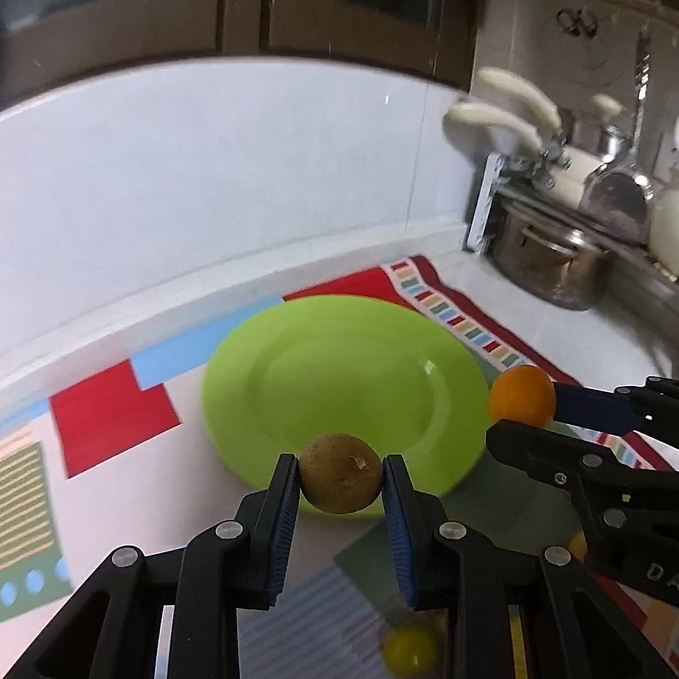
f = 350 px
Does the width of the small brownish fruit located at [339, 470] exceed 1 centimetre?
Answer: Yep
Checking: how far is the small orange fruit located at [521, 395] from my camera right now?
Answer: 12.9 centimetres
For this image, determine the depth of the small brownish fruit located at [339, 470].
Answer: 10.4 centimetres
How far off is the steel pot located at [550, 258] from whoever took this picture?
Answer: 38.2 centimetres
